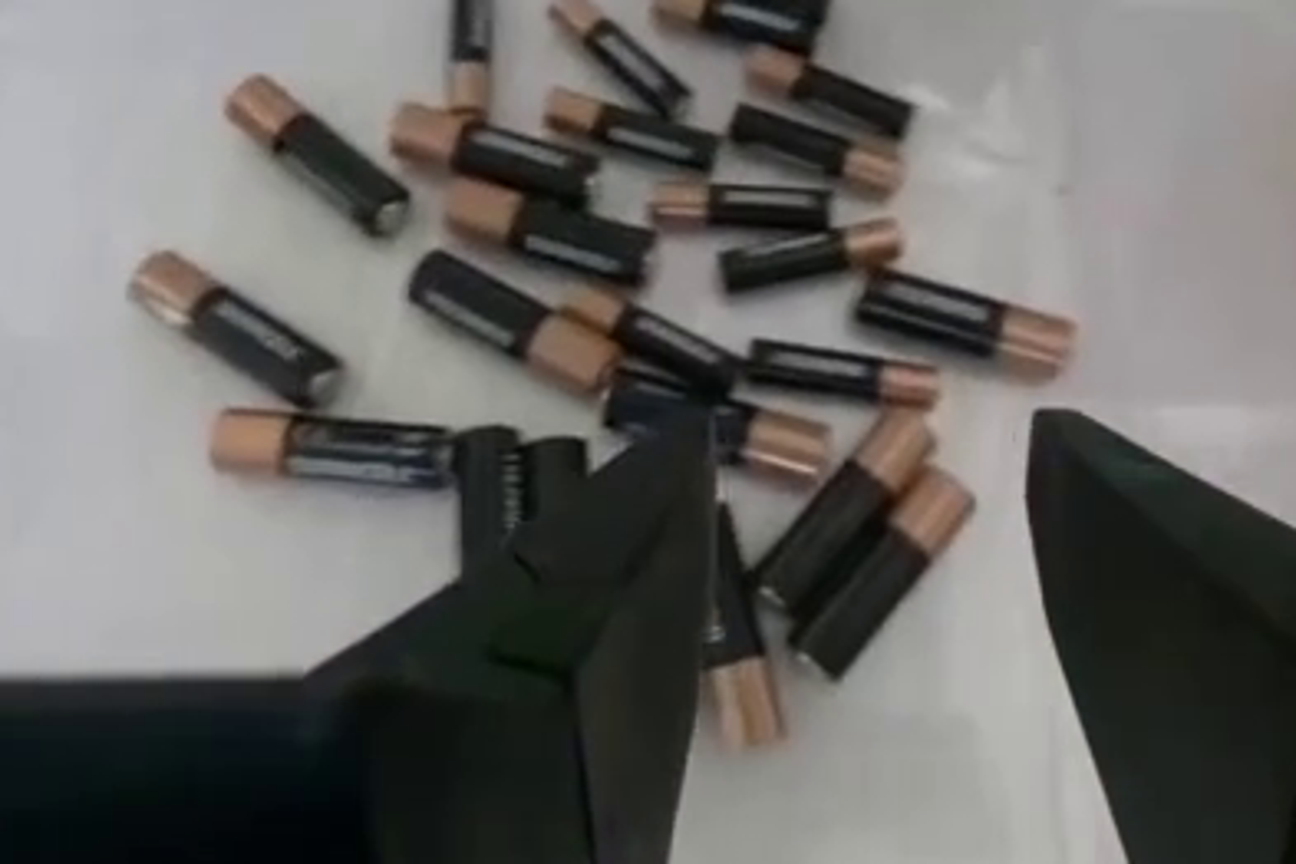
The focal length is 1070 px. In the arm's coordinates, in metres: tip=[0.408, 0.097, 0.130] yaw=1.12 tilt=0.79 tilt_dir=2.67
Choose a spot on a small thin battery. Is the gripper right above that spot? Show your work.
Small thin battery: pixel (173, 291)
Where the gripper would land: (809, 619)
Gap right in the picture ~ -0.139 m
Gap up in the picture ~ 0.066 m
Picture right, in the arm's axes = (cos(yaw), sin(yaw)) = (cos(1.12), sin(1.12)) = (0.436, 0.900)
Picture up, in the arm's axes = (-sin(yaw), cos(yaw)) = (-0.900, 0.436)
Move = gap right * picture right + gap up * picture up = -0.139 * (0.436, 0.900) + 0.066 * (-0.900, 0.436) = (-0.120, -0.096) m
Target = tip + move = (0.408, 0.097) + (-0.120, -0.096) = (0.288, 0.001) m
Distance to move = sqrt((-0.120)**2 + (-0.096)**2) = 0.154 m
Lined up (within 0.02 m)? 0.154 >= 0.02, so no
